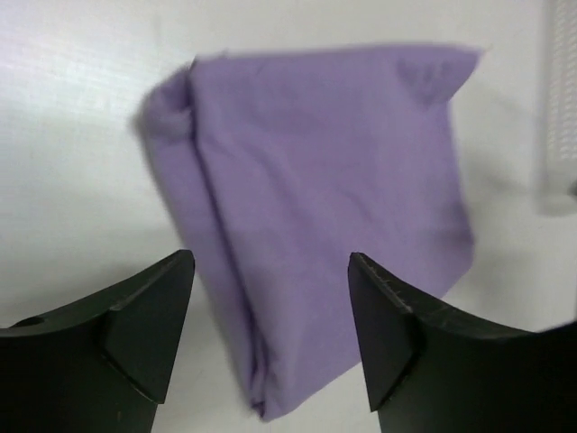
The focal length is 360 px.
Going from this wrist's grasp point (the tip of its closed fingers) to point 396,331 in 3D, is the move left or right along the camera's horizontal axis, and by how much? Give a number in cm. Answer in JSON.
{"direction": "right", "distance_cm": 3.3}

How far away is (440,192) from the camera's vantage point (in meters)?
0.318

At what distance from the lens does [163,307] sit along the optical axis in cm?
11.3

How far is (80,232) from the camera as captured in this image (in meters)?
0.162

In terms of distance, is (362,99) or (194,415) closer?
(194,415)

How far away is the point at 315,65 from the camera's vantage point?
0.225 m

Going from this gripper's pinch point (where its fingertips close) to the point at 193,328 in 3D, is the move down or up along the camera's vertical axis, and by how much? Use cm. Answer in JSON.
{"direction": "down", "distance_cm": 4.5}

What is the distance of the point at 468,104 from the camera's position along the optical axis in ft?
1.091

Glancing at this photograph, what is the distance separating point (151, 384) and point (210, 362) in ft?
0.361

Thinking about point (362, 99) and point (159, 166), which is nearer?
point (159, 166)

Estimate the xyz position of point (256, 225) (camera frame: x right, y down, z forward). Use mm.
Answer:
(-15, 4, 215)

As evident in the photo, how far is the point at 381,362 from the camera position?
9.7 centimetres

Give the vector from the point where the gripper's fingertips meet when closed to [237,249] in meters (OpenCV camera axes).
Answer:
(-0.021, 0.001, 0.059)

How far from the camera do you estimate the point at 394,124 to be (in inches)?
10.82

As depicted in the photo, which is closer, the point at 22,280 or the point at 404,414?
the point at 404,414

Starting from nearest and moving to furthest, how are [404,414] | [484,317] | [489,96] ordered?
[404,414]
[489,96]
[484,317]

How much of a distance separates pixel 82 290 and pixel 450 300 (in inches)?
12.76

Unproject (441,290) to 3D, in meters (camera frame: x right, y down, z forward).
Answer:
(0.153, 0.067, 0.337)

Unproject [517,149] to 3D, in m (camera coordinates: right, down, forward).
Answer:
(0.272, -0.081, 0.403)

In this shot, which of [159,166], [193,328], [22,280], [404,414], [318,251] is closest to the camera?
[404,414]

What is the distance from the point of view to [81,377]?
0.225 ft

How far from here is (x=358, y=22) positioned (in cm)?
24.4

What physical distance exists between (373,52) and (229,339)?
21.9cm

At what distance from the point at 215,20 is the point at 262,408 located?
9.31 inches

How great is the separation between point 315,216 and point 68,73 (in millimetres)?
158

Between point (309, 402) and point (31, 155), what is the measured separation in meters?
0.232

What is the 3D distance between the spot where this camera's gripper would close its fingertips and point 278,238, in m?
0.075
